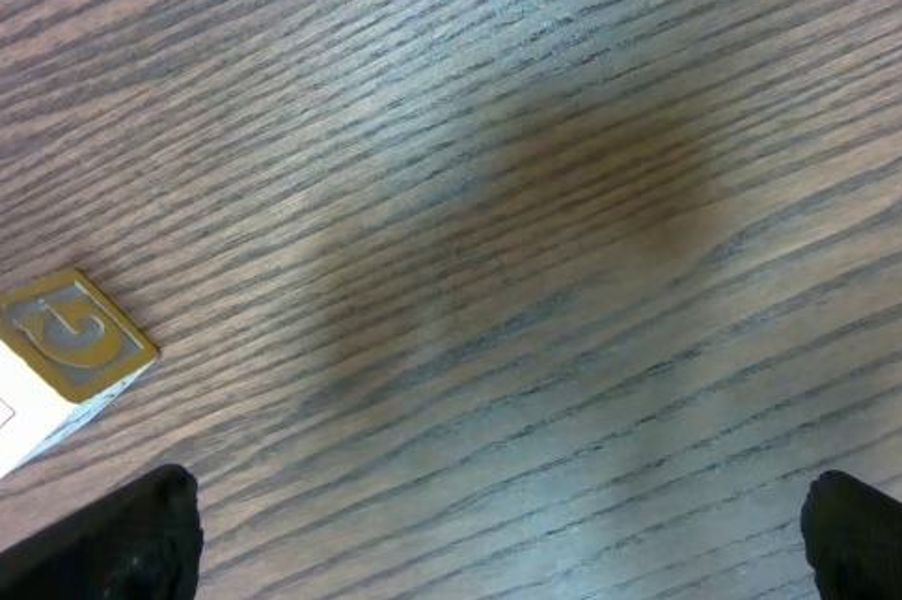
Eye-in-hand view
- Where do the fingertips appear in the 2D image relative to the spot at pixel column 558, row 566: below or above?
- above
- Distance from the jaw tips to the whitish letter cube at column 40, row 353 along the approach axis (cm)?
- roughly 3.4 cm
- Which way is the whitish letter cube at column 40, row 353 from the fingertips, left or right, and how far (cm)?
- left: 9.9 cm
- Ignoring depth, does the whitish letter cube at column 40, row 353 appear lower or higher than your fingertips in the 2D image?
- higher
